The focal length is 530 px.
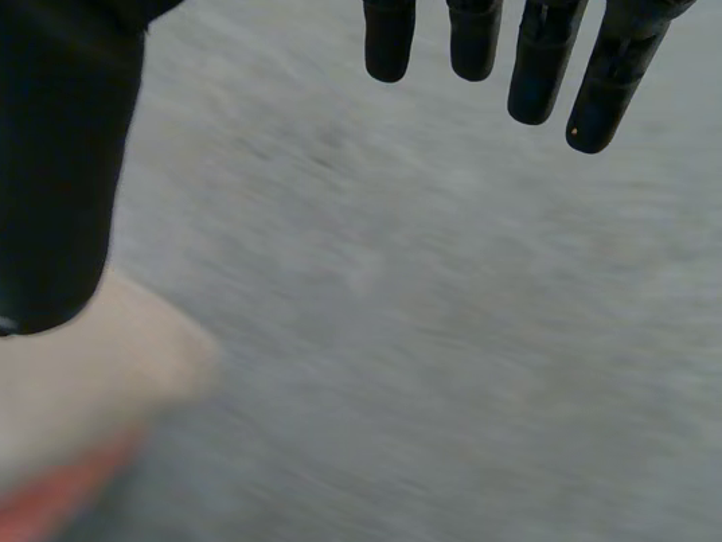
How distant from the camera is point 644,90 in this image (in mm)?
648

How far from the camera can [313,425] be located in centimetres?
70.5

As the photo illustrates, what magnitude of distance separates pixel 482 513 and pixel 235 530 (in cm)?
35.1

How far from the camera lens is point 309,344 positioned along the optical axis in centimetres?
67.7

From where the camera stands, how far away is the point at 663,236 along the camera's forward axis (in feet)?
2.283

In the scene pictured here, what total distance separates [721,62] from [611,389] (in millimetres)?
450

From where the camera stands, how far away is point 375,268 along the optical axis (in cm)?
66.3

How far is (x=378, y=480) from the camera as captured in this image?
0.736m

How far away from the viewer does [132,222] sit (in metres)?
0.618

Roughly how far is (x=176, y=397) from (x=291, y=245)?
0.234 m

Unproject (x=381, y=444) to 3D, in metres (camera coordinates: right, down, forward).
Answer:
(0.028, 0.236, 0.723)

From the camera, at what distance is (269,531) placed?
29.03 inches

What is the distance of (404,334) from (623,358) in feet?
1.038

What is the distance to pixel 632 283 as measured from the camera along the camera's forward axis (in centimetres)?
70.7

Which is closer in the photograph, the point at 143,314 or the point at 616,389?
the point at 143,314

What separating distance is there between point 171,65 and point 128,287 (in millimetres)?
254

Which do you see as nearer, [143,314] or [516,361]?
[143,314]

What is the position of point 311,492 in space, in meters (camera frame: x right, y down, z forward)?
(-0.068, 0.305, 0.730)

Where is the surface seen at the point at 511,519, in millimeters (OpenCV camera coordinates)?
(223, 368, 778)

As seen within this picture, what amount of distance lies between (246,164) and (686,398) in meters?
0.696

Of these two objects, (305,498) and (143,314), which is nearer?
(143,314)
